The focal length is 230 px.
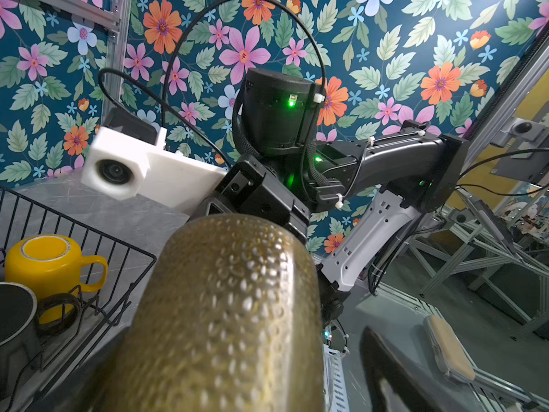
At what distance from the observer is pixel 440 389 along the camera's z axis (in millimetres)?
67

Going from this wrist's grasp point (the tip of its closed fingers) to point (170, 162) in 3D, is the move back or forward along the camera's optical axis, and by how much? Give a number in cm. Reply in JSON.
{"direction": "forward", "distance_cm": 5.9}

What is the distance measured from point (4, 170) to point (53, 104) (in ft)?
0.617

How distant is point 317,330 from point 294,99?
0.167m

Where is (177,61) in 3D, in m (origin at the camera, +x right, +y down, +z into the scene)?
(-0.290, -0.401, 0.657)

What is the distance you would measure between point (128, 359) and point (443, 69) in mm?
811

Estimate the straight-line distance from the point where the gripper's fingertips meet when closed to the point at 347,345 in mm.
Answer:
549

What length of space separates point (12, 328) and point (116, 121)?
0.245 m

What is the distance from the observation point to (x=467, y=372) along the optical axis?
616mm

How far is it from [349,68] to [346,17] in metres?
0.107

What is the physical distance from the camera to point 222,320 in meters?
0.062

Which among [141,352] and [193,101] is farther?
[193,101]

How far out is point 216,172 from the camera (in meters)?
0.165

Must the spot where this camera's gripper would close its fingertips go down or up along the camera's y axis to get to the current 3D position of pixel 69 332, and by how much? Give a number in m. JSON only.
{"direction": "down", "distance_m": 0.131}

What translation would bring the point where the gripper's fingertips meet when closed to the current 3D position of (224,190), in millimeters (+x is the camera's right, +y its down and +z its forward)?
(-25, -62, 66)

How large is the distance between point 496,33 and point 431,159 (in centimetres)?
48.4

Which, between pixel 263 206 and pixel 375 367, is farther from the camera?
pixel 263 206

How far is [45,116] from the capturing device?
20.65 inches

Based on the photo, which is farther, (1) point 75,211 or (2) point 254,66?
(2) point 254,66

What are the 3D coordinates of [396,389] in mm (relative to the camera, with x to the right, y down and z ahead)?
(39, 55, 78)

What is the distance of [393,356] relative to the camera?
0.256 ft

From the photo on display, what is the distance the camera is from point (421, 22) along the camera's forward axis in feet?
1.948

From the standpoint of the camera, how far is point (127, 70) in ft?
2.212

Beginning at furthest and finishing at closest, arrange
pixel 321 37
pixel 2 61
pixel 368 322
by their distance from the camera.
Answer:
pixel 368 322 > pixel 321 37 > pixel 2 61

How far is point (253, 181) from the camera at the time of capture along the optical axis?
6.14 inches

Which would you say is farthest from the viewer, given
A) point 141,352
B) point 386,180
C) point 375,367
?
point 386,180

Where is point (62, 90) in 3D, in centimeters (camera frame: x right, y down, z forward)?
(-55.3, -28.3, 54.6)
